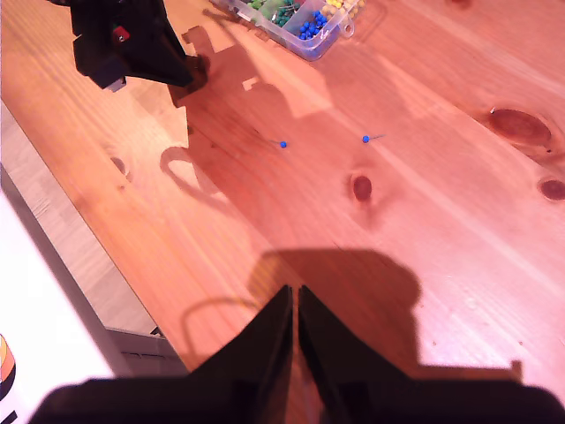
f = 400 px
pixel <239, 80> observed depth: 11.4 inches
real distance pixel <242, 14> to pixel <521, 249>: 9.4 inches
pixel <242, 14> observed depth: 11.4 inches
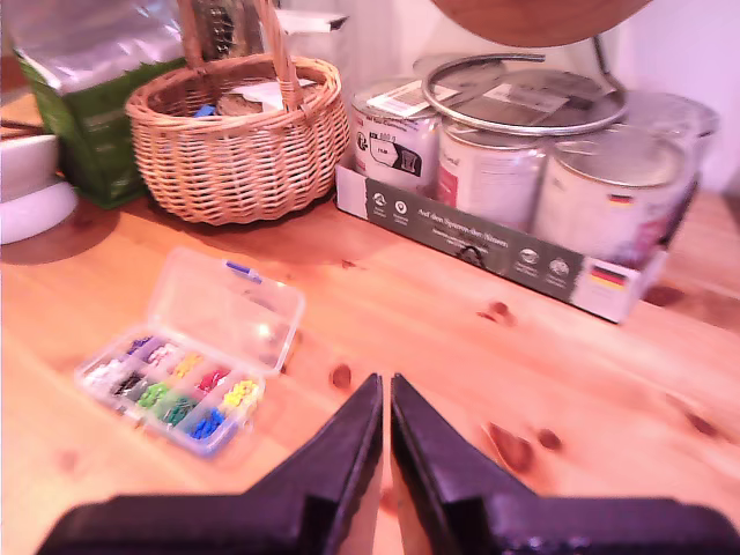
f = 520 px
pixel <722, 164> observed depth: 22.4 inches
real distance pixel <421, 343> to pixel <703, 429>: 7.9 inches
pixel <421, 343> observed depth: 16.5 inches
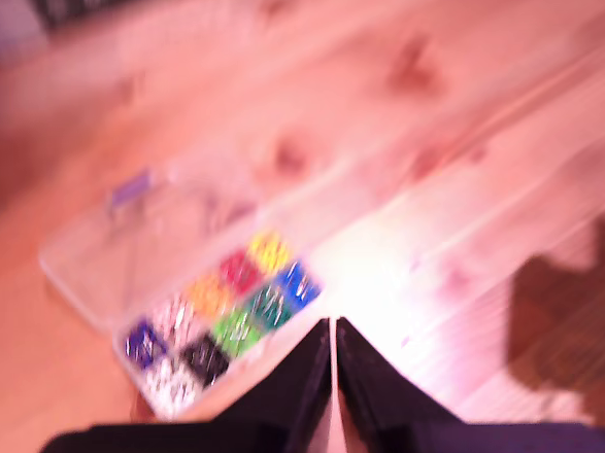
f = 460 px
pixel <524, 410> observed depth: 12.0 inches
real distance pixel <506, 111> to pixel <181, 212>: 10.7 inches
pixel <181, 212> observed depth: 13.3 inches
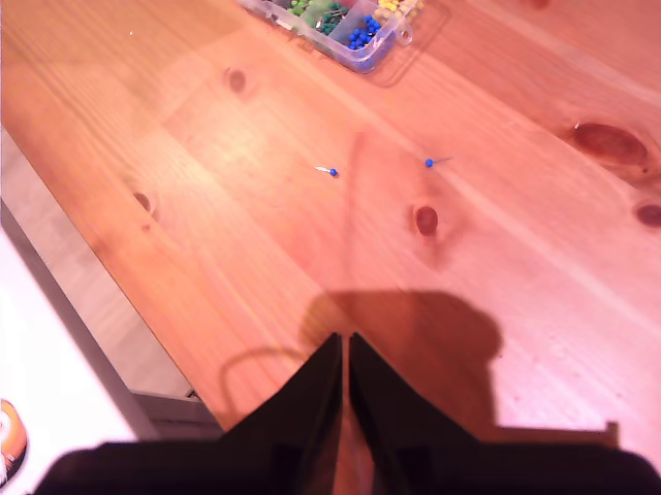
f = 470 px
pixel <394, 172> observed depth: 10.0 inches
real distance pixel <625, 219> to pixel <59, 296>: 12.5 inches
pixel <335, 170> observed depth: 10.4 inches
